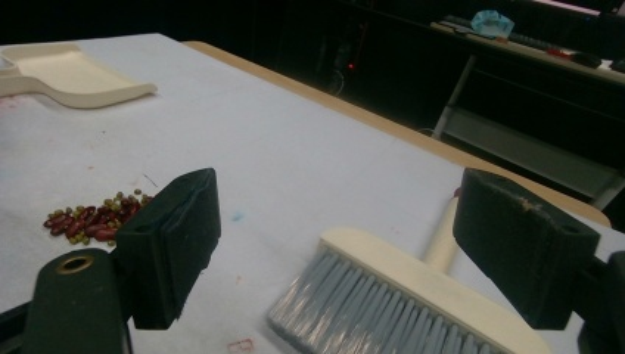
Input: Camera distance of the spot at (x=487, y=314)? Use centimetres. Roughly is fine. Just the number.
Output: 20
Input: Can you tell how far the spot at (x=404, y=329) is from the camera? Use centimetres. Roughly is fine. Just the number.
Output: 20
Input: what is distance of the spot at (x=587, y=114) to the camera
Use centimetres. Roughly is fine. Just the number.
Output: 134
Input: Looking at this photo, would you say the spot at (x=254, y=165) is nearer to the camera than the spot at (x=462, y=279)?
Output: No.
